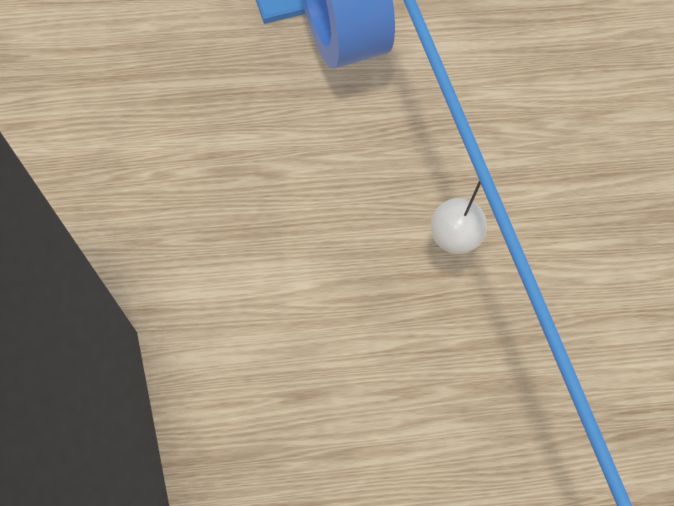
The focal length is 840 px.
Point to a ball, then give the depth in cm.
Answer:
(458, 226), 62.4 cm

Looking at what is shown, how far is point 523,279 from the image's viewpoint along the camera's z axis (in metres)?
0.534

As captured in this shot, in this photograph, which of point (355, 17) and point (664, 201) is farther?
point (664, 201)

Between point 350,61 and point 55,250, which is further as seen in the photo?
point 350,61

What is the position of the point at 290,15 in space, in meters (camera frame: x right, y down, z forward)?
(-0.044, -0.225, 0.796)

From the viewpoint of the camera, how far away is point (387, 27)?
66.6 centimetres

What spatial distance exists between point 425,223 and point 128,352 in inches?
10.91

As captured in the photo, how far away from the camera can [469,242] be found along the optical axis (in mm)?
630

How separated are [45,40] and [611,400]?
59.6cm

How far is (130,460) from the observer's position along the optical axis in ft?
1.678

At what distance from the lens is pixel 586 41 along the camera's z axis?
0.805m

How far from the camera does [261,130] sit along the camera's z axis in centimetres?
75.7

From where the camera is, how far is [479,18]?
81.0 centimetres

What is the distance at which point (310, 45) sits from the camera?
2.597ft

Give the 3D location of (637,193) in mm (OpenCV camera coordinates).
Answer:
(268, -53, 749)

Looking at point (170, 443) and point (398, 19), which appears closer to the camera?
point (170, 443)

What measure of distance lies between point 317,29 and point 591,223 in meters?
0.294

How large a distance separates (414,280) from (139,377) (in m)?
0.239
